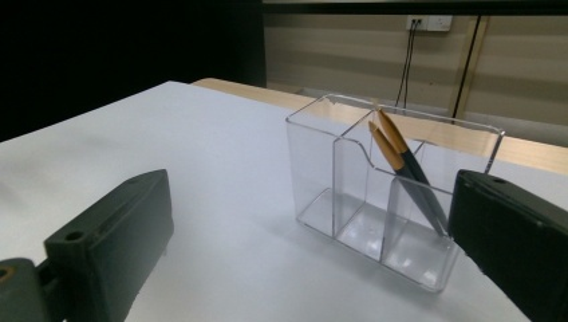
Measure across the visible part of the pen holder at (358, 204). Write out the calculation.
Actual size: about 11.3 cm
Opposite edges: (349, 246), (401, 108)
Size in pixels = sqrt((401 - 349)^2 + (246 - 108)^2) = 147 px
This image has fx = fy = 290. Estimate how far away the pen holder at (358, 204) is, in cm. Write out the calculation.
Depth = focal length * actual size / size in pixels = 290 * 11.3 / 147 = 22.3 cm
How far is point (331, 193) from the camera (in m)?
0.22
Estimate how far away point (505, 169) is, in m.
0.30
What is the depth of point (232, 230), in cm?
26.2
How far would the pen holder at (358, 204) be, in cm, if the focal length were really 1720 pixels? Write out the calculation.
Depth = focal length * actual size / size in pixels = 1720 * 11.3 / 147 = 132.2 cm
